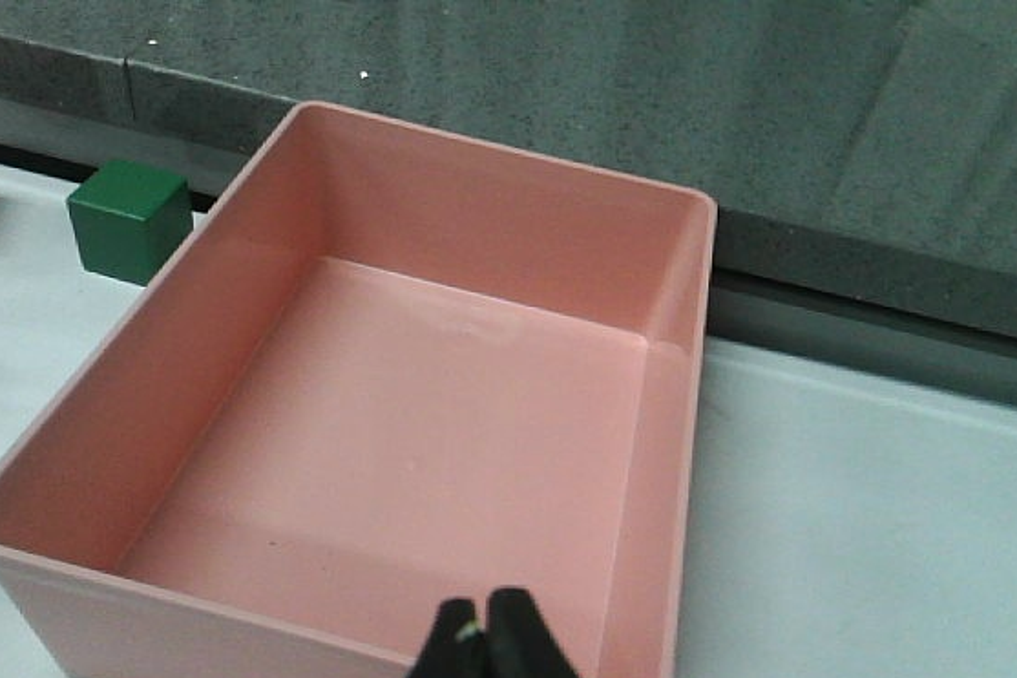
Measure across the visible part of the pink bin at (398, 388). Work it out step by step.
Actual size ≈ 23.8 cm
Edge pixels: (83, 368), (685, 510)
Size in the image = √((685 − 83)² + (510 − 368)²) = 619 px
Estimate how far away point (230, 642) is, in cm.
29.4
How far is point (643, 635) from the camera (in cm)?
33.1
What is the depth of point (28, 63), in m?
0.532
